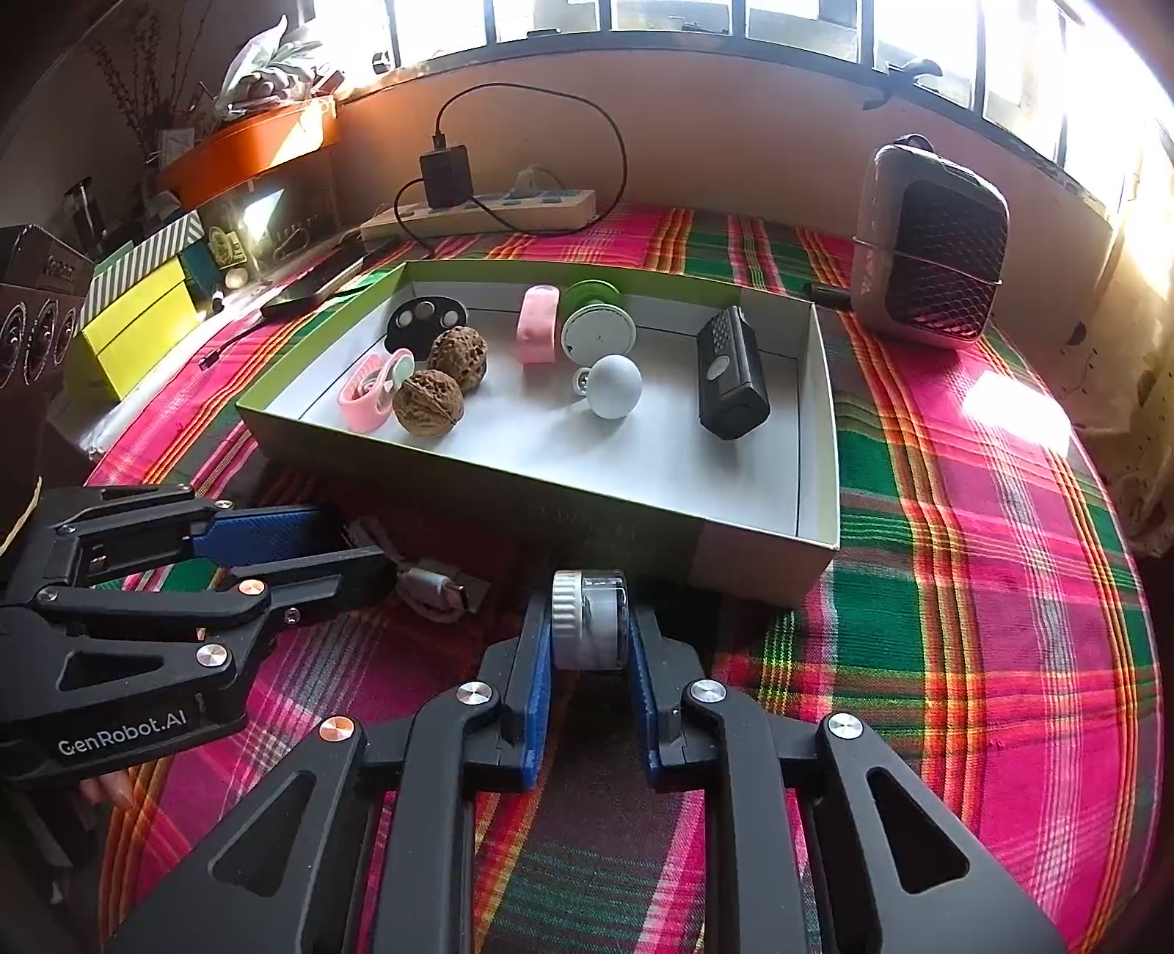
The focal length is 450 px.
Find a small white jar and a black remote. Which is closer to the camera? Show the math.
Small white jar: pixel (589, 621), depth ≈ 10.4 cm
Black remote: pixel (730, 375), depth ≈ 16.5 cm
Depths: 10.4 < 16.5
Closer to the camera: small white jar
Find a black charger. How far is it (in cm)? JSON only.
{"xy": [447, 177], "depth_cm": 36.4}
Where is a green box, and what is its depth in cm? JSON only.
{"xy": [763, 566], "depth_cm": 11.7}
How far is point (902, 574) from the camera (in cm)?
13.3
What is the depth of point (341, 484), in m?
0.171
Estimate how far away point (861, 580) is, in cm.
13.4
